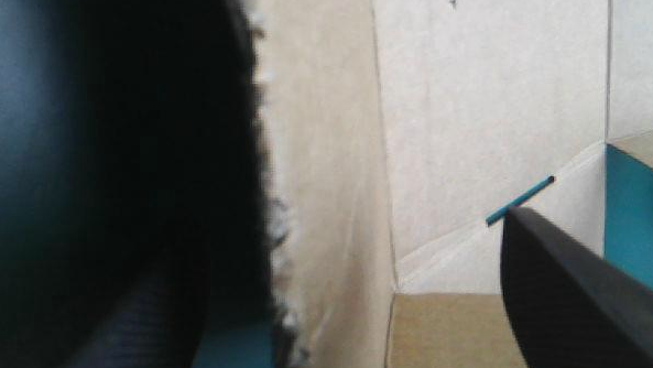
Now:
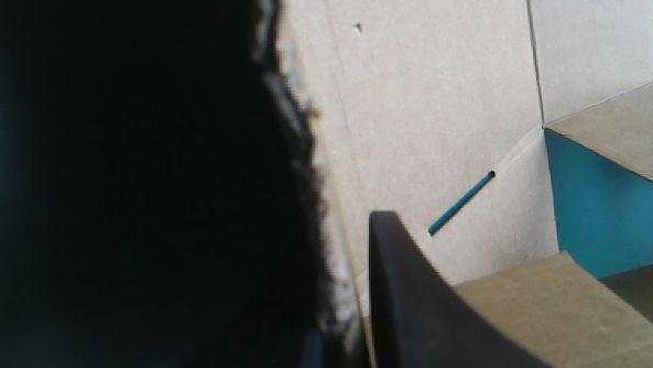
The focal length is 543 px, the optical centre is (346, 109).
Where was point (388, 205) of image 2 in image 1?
[453, 185]
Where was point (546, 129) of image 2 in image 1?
[608, 145]
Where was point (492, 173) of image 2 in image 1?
[552, 178]
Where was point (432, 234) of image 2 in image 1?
[489, 225]
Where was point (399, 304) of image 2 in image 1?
on the gripper
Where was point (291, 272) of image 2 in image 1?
on the gripper
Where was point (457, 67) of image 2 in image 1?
[536, 63]
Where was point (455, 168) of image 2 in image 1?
[519, 163]
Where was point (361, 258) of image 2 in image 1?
[422, 232]
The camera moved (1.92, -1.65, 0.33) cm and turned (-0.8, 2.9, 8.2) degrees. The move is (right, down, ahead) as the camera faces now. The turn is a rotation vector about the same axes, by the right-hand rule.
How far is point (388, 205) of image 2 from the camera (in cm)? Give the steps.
Match in image 1: (453, 185)
Lens distortion: small
Without the rotation = (453, 185) rotated by (0.8, -2.9, -8.2) degrees = (434, 163)
Shift in x = 434 - 388 = 46 px
Pixels from centre = 434 - 346 = 88 px
Depth = (focal length · move right - pixels from centre · move ahead) / shift = (543 · 1.92 - 88 · 0.33) / 46 = (1042.56 - 29.04) / 46 = 1013.52 / 46 = 22.0 cm
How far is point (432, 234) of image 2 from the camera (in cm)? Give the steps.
Match in image 1: (489, 225)
Lens distortion: small
Without the rotation = (489, 225) rotated by (0.8, -2.9, -8.2) degrees = (474, 196)
Shift in x = 474 - 432 = 42 px
Pixels from centre = 474 - 346 = 128 px
Depth = (focal length · move right - pixels from centre · move ahead) / shift = (543 · 1.92 - 128 · 0.33) / 42 = (1042.56 - 42.24) / 42 = 1000.32 / 42 = 23.8 cm
